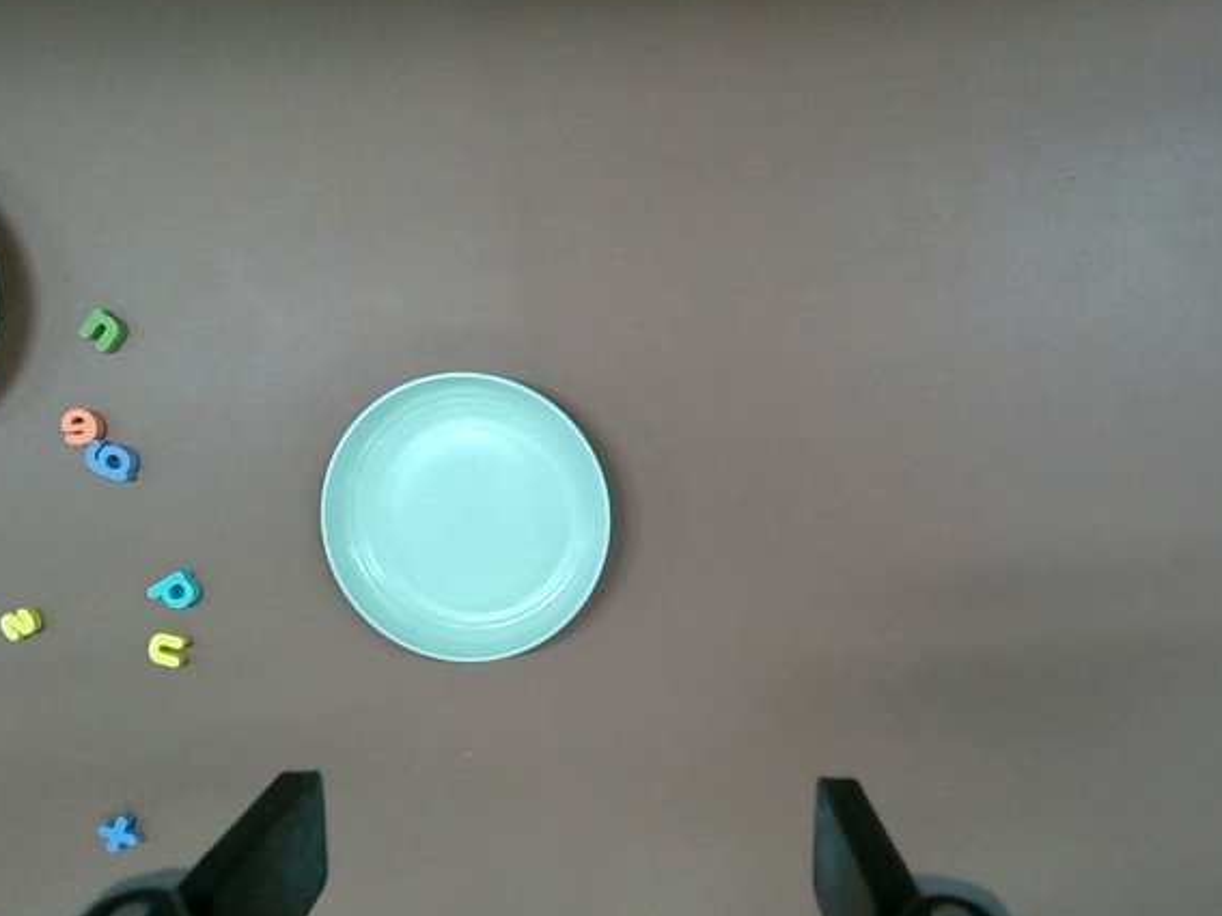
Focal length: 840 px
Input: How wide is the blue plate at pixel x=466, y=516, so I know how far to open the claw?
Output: 0.197 m
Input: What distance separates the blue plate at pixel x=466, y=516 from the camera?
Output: 0.586 m
